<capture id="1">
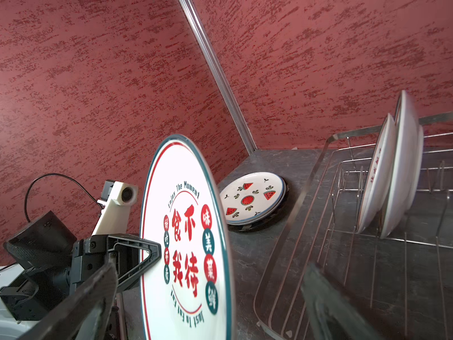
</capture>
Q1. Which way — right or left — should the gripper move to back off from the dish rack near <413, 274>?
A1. Left.

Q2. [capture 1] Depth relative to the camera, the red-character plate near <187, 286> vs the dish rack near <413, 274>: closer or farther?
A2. Closer.

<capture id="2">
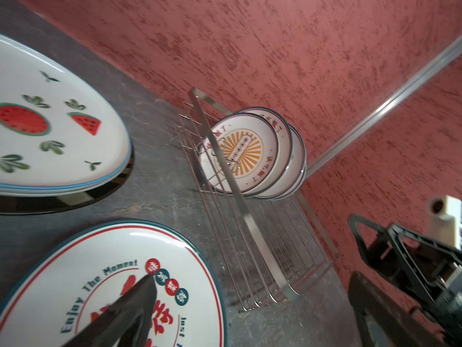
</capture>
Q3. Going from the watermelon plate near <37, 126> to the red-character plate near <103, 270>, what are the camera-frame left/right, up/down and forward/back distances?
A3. Right: 82mm, down: 137mm and back: 15mm.

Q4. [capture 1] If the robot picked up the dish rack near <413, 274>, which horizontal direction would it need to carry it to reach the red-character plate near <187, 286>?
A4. Left.

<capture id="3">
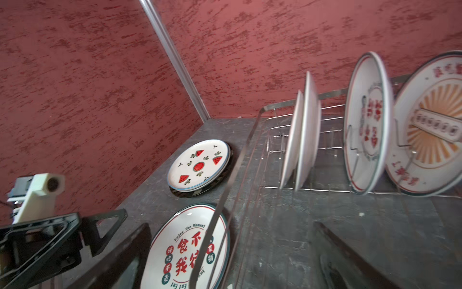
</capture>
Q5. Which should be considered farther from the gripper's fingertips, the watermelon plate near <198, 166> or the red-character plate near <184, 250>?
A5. The watermelon plate.

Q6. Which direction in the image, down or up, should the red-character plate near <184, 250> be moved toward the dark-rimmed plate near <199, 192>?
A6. Up.

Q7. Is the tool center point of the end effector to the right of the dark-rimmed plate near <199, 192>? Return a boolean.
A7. True

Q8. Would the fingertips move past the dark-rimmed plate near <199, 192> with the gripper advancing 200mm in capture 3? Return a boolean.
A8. False

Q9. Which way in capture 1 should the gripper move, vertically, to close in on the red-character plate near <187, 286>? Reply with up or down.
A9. Down.

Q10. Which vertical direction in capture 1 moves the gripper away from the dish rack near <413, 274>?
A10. Up.

